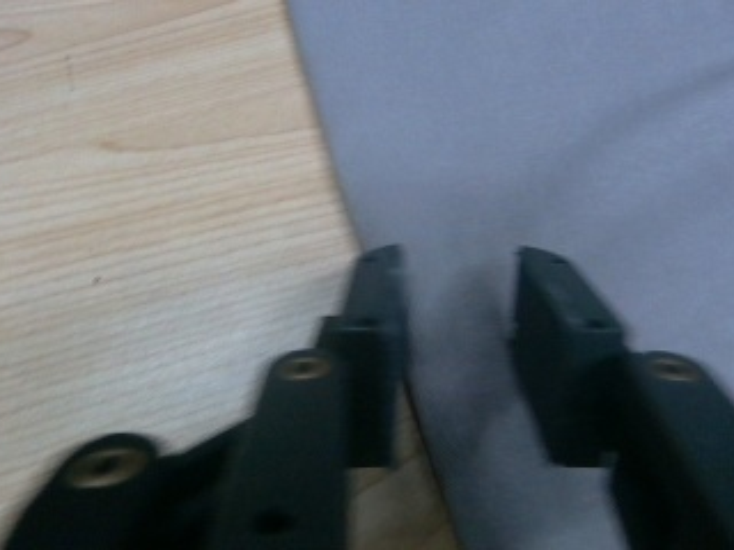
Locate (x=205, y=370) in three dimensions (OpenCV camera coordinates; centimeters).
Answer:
(-3.4, 2.0, 11.0)

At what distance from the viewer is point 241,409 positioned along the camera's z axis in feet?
0.346

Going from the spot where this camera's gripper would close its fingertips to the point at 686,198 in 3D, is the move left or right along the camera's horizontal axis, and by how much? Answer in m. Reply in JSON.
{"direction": "right", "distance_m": 0.053}

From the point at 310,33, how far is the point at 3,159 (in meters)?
0.090

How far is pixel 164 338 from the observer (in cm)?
11.4

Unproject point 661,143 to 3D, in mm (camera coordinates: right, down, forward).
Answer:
(72, -32, 114)

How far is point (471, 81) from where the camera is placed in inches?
5.08

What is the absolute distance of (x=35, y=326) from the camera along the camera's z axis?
0.383 ft

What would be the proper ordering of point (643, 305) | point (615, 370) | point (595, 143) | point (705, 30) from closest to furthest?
point (615, 370) → point (643, 305) → point (595, 143) → point (705, 30)

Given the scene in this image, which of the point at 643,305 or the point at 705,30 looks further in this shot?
the point at 705,30

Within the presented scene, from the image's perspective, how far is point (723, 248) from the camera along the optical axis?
9.9cm

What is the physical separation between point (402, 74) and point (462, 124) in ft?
0.079

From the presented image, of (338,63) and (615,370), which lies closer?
(615,370)

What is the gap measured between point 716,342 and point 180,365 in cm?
11.0

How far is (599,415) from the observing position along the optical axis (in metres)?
0.069

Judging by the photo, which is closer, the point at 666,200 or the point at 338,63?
the point at 666,200

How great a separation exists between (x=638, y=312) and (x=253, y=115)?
0.110 m

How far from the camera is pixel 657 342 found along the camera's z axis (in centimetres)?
9.2

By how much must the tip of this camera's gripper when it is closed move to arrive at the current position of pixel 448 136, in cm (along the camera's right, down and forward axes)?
(0.0, -4.1, 0.7)

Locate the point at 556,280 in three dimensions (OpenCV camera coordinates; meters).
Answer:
(0.032, 0.001, 0.081)

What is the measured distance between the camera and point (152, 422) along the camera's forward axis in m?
0.106

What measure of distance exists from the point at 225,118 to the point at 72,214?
0.045m

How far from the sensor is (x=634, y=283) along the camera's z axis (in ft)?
0.319

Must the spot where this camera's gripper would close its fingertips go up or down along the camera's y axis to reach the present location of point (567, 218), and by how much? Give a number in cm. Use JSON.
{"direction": "up", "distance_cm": 2.0}

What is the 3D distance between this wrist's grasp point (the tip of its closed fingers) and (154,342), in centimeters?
6.7

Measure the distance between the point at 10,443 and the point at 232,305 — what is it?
0.050 m

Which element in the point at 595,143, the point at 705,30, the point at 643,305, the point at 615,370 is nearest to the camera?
the point at 615,370
